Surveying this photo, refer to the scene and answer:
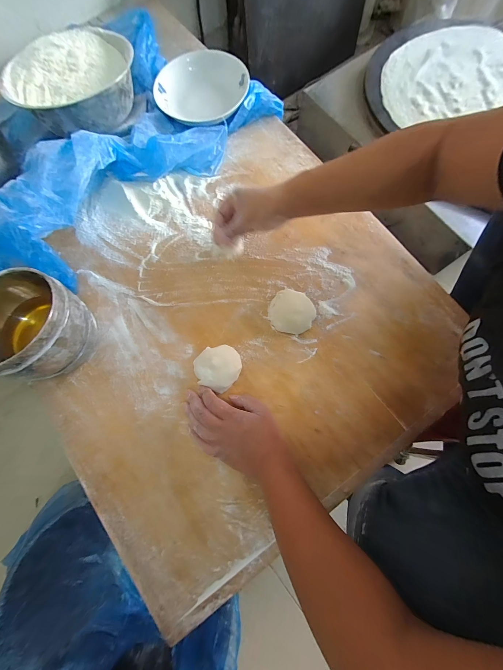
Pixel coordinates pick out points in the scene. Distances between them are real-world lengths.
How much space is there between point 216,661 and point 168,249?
0.773m

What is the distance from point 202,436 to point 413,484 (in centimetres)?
27.6

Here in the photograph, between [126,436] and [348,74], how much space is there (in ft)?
3.525

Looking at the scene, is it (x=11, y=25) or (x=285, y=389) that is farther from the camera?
(x=11, y=25)

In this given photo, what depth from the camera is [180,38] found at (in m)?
0.691

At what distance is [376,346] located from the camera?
1.416ft

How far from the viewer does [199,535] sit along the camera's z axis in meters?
0.356

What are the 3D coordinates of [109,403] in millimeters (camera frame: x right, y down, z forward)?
(-235, 117, 412)

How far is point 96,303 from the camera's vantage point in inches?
18.18

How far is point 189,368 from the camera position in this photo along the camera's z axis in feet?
1.391

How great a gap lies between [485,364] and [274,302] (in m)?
0.284

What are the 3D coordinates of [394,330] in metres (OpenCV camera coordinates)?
(0.248, -0.005, 0.439)

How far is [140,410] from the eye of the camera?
40.9 cm

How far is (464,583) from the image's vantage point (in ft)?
0.643

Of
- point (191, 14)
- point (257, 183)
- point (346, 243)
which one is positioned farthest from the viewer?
point (191, 14)

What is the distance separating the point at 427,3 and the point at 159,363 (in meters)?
1.437

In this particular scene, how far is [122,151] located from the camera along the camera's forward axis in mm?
493

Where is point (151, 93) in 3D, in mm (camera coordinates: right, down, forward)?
(-212, -504, 574)

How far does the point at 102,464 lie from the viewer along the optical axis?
385 mm

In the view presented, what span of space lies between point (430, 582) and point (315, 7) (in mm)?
1429

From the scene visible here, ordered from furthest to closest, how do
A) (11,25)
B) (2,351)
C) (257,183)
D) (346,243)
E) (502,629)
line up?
(11,25) → (257,183) → (346,243) → (2,351) → (502,629)

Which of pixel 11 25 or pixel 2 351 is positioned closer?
pixel 2 351

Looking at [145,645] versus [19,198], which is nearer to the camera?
[19,198]
